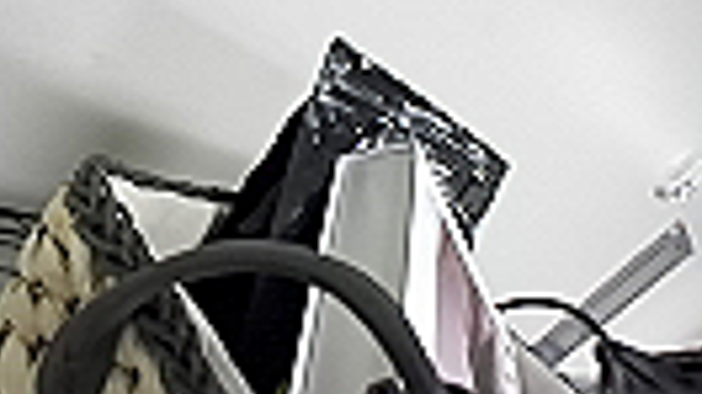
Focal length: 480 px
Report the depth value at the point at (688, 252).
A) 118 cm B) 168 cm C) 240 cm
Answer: B
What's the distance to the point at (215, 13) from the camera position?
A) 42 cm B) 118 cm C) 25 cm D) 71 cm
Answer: A
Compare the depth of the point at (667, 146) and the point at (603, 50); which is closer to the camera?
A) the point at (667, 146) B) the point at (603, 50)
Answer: B
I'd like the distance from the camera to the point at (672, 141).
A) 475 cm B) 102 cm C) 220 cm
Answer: B
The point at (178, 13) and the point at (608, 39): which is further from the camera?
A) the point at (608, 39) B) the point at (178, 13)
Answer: A
